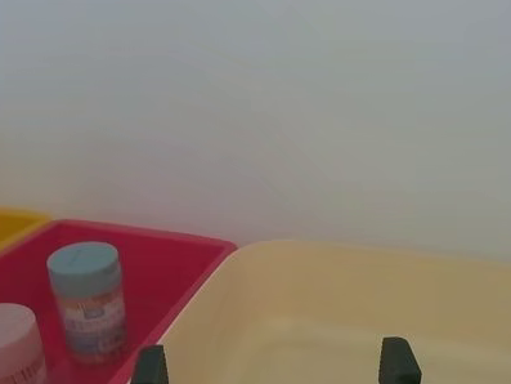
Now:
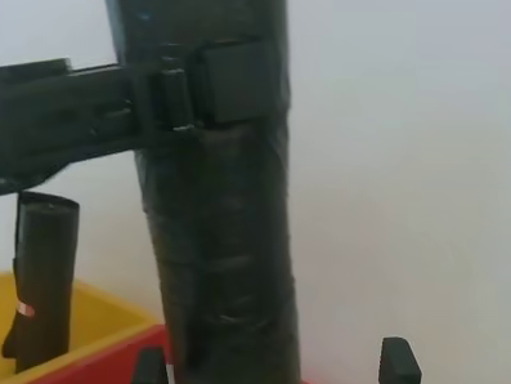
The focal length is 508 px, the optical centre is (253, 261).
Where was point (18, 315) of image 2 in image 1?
out of view
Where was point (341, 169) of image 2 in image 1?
[187, 21]
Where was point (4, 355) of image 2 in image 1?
out of view
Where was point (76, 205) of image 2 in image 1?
out of view
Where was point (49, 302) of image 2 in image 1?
out of view
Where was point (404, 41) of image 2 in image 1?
out of view
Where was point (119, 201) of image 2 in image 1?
out of view
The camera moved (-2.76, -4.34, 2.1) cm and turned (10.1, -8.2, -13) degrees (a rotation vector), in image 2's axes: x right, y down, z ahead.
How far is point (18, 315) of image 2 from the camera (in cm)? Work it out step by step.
Same point in image 1: out of view, so can't triangulate
Depth ≈ 43.2 cm
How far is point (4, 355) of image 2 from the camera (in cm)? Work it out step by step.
Same point in image 1: out of view, so can't triangulate
Depth ≈ 45.3 cm
